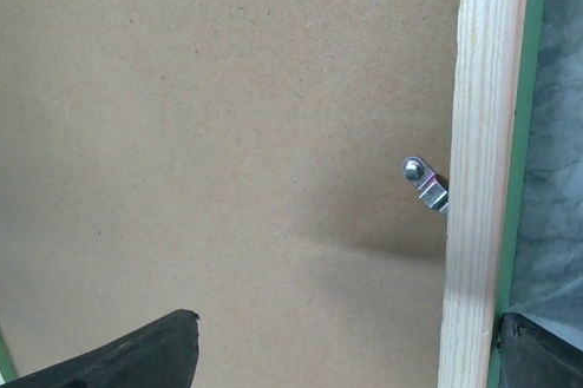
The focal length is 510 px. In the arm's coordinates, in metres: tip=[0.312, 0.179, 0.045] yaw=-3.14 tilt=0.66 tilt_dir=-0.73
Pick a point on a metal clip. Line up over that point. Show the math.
Metal clip: at (427, 181)
Where the gripper would land: (393, 281)
Error right in the image ≈ 0.011 m
Error up in the image ≈ 0.037 m
Image right, in the arm's axes = (cos(yaw), sin(yaw)) = (cos(-3.14), sin(-3.14)) = (-1.000, -0.002)
Image up, in the arm's axes = (-sin(yaw), cos(yaw)) = (0.002, -1.000)
Move = error right × image right + error up × image up = 0.011 × (-1.000, -0.002) + 0.037 × (0.002, -1.000) = (-0.011, -0.037) m
Goal = tip + move = (0.312, 0.179) + (-0.011, -0.037) = (0.301, 0.142) m
Distance to move = √((-0.011)² + (-0.037)²) = 0.039 m
Already lined up (within 0.02 m)? 0.039 ≥ 0.02, so no
